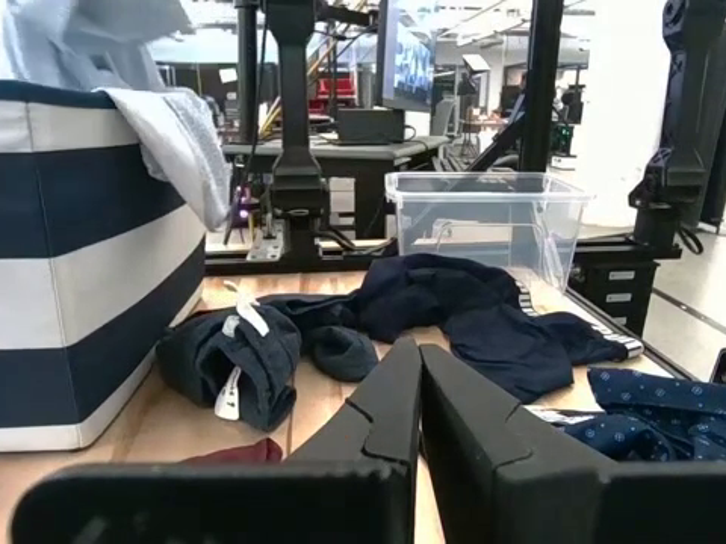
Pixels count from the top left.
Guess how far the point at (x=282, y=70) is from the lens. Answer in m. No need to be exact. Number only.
0.68

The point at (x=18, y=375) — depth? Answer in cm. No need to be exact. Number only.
39

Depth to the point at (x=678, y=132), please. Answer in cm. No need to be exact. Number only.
93

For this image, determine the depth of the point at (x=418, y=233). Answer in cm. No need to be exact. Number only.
70

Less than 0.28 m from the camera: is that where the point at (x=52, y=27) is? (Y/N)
N.

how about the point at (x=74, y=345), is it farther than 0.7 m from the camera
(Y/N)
N.

